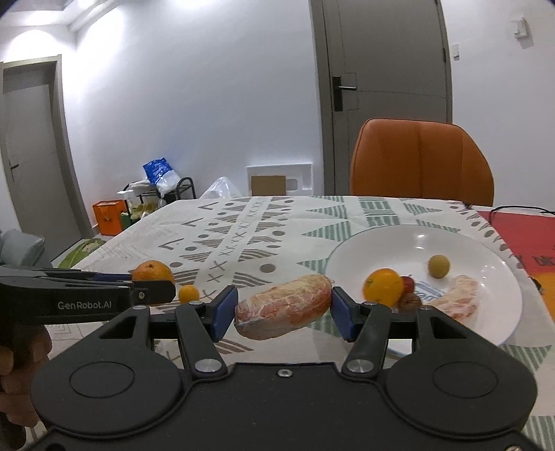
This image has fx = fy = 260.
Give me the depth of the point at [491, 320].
16.7 cm
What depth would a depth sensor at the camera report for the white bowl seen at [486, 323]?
16.9 cm
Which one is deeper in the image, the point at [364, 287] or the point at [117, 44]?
The point at [117, 44]
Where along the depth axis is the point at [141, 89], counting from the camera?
165.1 cm
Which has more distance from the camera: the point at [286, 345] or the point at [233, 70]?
The point at [233, 70]
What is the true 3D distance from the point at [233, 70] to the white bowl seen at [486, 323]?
184.1 cm
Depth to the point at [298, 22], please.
127.0 cm
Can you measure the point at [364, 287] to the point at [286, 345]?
8.7 cm
